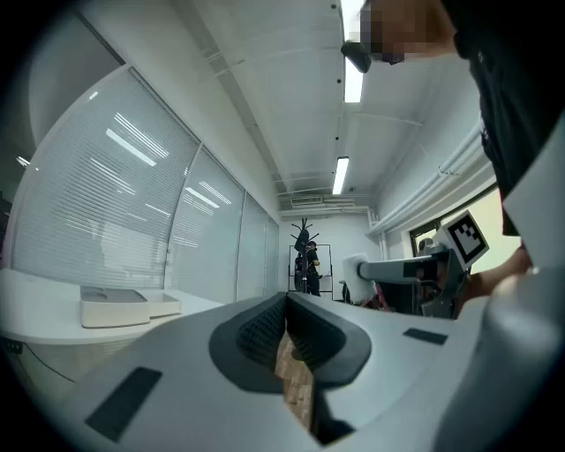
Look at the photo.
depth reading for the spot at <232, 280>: 1.7 m.
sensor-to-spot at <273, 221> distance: 3.5 m.
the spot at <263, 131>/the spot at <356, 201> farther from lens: The spot at <356, 201>.
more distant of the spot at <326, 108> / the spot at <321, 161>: The spot at <321, 161>.
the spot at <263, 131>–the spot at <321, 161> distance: 1.5 m.
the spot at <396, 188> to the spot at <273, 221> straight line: 3.1 m.
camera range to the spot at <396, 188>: 2.4 m.
